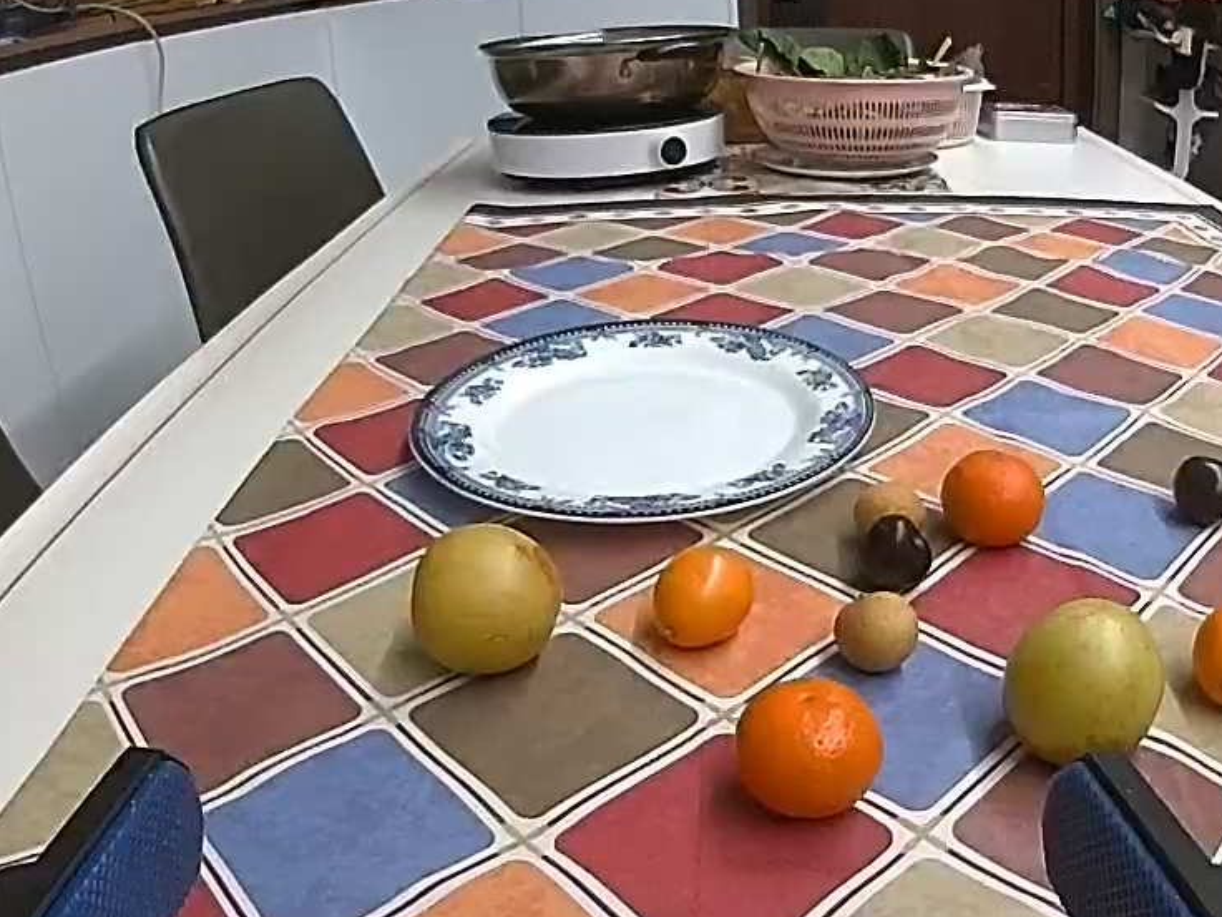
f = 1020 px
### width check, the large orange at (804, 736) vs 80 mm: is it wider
No

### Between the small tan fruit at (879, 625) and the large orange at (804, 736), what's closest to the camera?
large orange

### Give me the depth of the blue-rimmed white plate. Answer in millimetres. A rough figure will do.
491

